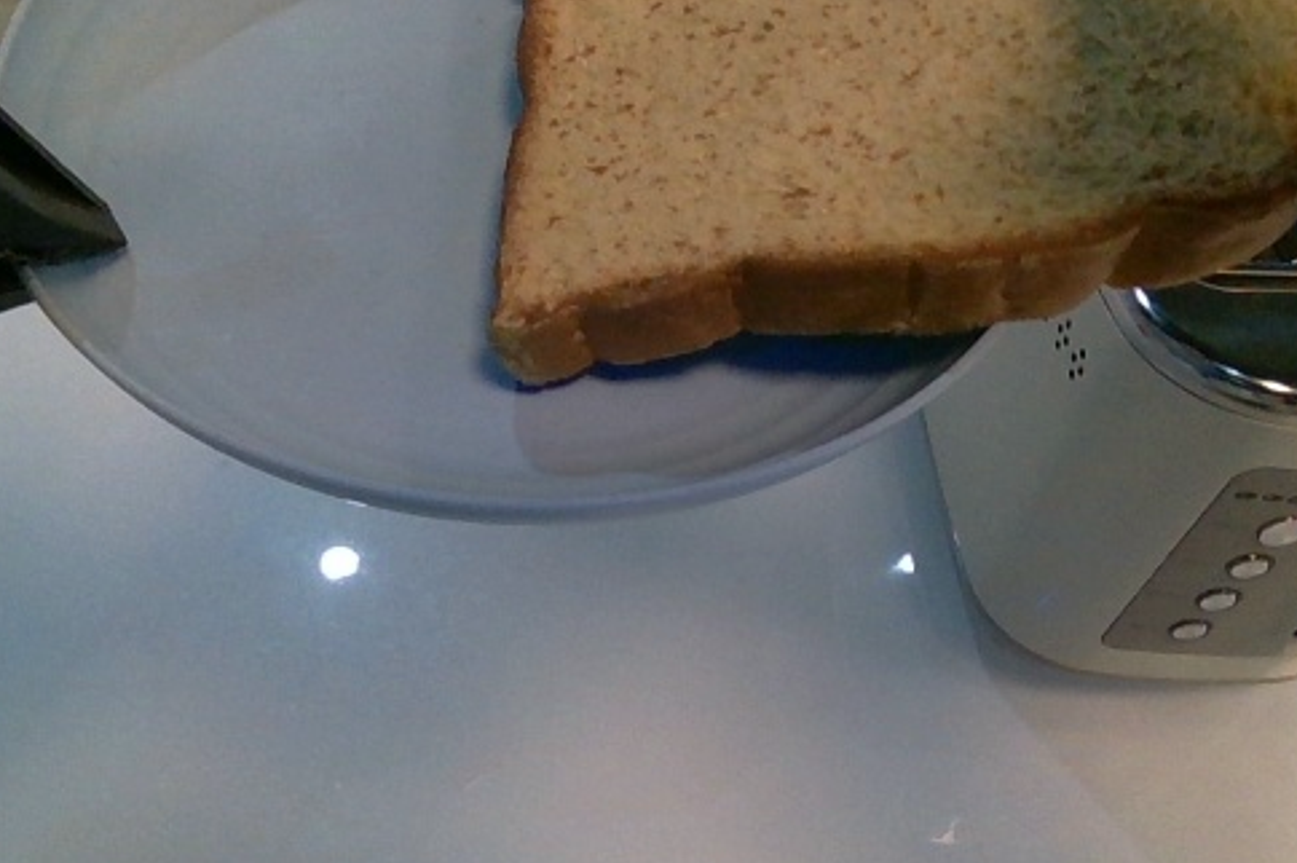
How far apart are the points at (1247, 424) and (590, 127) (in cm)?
22.6
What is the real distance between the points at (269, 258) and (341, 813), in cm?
26.9
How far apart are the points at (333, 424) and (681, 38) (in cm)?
9.9
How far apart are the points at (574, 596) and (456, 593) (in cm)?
5.5
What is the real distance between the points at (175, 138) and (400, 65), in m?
0.055
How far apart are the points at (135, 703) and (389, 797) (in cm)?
11.8
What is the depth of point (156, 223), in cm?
20.6
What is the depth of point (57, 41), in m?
0.212
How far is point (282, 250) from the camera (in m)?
0.208
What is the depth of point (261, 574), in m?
0.461
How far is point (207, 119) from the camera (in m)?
0.227
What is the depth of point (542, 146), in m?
0.195
